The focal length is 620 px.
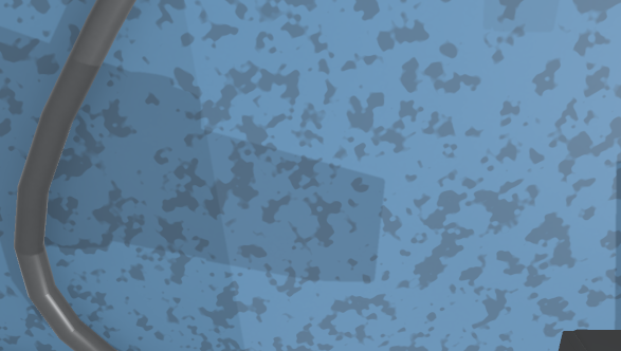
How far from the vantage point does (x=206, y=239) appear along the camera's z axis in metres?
0.121

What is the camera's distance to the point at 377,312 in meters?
0.130

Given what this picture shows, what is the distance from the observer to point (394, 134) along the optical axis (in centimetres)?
11.4

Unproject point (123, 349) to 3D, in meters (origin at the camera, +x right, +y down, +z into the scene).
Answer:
(-0.040, 0.037, 0.132)

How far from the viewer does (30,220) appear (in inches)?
4.41

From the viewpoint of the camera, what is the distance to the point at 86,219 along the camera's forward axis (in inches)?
4.67

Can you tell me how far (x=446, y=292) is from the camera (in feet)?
0.423

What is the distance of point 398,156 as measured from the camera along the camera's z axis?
0.381 feet

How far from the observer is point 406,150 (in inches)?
4.56

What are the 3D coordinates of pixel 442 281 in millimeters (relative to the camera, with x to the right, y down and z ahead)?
(26, 21, 128)

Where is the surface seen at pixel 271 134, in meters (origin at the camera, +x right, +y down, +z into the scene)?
(-0.007, -0.007, 0.113)

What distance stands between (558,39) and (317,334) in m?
0.073

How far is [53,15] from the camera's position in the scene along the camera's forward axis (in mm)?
102
